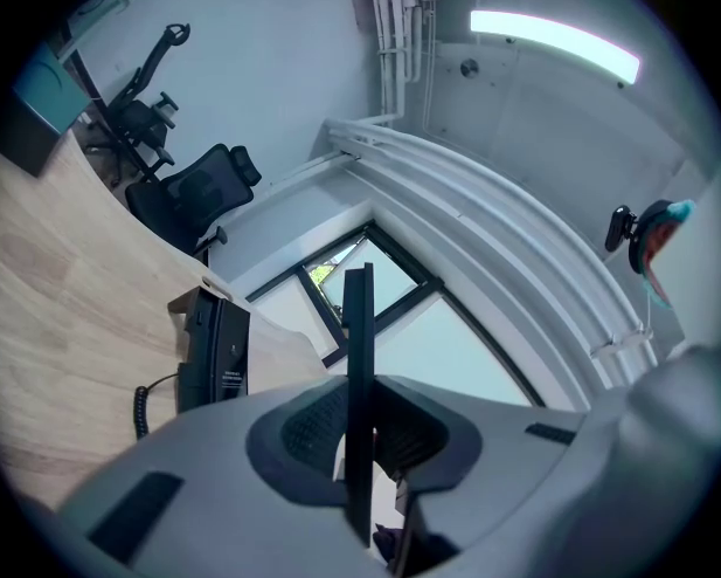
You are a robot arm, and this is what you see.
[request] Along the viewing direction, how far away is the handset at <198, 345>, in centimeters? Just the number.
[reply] 17.4
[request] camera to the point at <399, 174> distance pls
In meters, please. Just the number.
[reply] 1.232
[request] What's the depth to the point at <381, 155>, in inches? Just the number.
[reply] 50.1
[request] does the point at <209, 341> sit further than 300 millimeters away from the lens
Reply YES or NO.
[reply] NO
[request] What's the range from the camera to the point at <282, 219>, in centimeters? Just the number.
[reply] 152.5
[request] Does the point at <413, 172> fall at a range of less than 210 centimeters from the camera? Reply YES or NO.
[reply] YES
